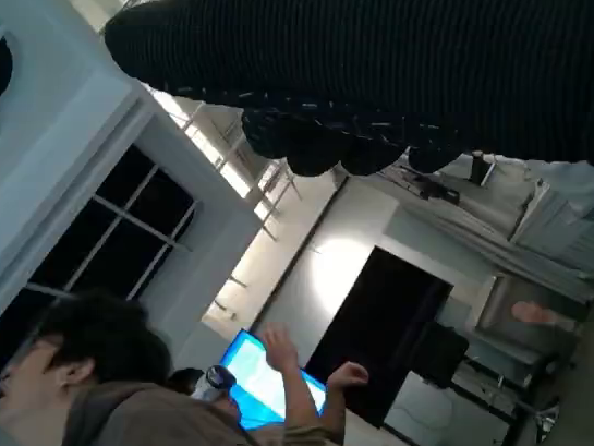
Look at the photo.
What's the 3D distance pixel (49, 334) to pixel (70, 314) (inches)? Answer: Just about 1.5 inches.
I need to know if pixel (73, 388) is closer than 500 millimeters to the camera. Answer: no
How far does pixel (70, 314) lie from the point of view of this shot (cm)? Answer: Roughly 67.5 centimeters from the viewpoint.
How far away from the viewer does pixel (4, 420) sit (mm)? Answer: Roughly 618 millimeters from the viewpoint.
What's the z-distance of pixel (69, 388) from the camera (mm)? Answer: 615 millimeters from the camera.
